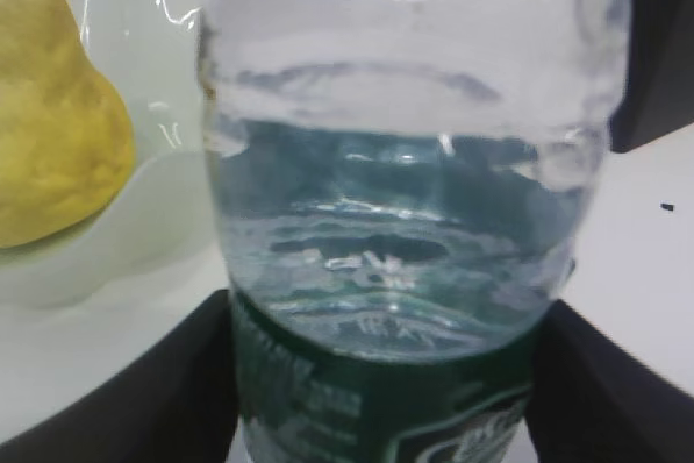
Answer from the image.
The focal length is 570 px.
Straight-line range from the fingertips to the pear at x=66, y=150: 12 centimeters.
